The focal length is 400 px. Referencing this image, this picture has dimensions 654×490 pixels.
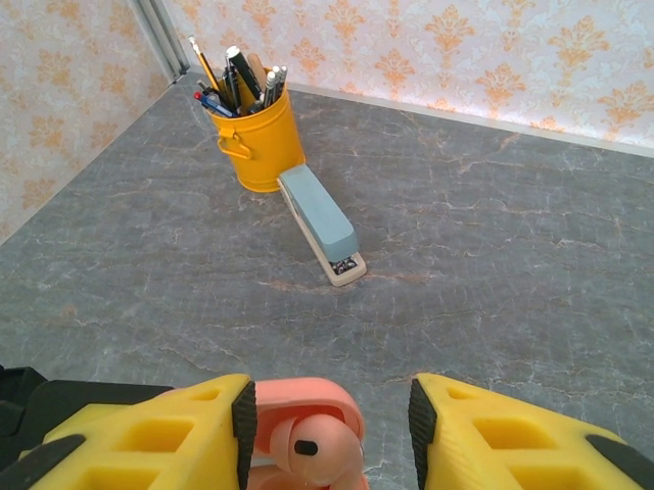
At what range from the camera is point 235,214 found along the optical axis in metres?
0.489

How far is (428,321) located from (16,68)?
0.628 metres

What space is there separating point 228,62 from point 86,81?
1.071 ft

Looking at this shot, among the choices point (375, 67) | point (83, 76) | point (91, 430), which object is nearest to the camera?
point (91, 430)

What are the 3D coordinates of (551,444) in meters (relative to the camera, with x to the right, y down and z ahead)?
(0.034, 0.031, 0.061)

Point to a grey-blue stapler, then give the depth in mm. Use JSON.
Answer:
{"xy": [319, 224], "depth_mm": 381}

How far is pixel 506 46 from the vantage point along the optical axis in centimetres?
46.9

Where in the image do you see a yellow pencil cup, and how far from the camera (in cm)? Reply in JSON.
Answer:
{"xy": [257, 138], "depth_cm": 43.2}

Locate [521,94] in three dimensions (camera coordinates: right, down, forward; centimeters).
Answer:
(24.2, -18.7, 50.4)

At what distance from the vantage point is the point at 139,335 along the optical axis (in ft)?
1.345

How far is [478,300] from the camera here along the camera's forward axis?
0.381 metres

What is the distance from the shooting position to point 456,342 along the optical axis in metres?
0.361

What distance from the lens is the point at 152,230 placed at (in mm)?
494

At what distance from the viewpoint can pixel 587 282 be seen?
376 millimetres

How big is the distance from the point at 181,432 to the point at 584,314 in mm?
386

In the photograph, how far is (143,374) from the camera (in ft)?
1.265

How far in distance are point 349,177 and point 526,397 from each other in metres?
0.304

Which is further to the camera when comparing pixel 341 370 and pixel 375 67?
pixel 375 67

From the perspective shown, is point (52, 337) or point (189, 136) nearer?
point (52, 337)
